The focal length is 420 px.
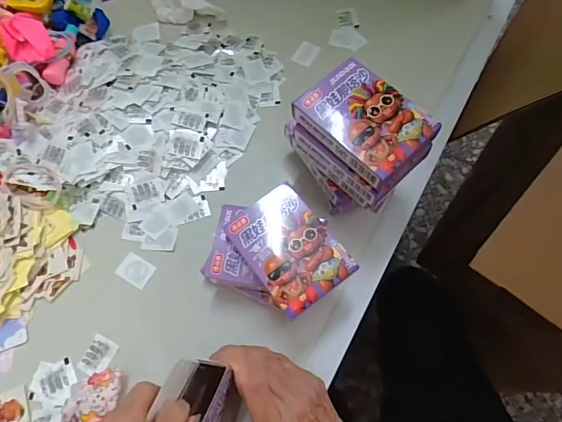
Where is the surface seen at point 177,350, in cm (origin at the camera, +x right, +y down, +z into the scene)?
(-8.9, 12.1, 36.4)

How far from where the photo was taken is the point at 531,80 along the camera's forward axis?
1.556 ft

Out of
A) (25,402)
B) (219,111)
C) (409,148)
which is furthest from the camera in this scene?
(219,111)

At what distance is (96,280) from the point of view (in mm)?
386

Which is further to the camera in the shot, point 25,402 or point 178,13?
point 178,13

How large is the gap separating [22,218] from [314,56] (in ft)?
1.12

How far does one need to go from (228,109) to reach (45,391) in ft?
1.00

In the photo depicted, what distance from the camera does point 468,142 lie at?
113.5cm

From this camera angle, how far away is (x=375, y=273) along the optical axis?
38.6 cm

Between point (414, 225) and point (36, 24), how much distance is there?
2.971 ft

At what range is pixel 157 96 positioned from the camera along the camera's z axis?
0.42 metres

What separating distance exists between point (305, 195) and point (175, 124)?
5.77 inches

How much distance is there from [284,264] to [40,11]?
40.3cm

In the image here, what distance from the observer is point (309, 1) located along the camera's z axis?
50.5cm

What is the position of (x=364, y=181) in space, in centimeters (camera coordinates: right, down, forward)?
(6.4, -2.3, 32.1)

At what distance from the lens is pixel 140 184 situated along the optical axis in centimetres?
41.2

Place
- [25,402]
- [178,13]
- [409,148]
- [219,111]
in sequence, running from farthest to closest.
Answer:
1. [178,13]
2. [219,111]
3. [25,402]
4. [409,148]

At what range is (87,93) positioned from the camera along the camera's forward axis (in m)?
0.43

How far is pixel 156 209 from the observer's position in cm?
41.2

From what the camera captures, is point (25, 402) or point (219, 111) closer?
point (25, 402)

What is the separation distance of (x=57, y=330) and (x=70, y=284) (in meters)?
0.04

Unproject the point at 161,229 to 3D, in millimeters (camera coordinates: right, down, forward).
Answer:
(-115, 17, 405)

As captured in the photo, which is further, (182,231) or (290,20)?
(290,20)
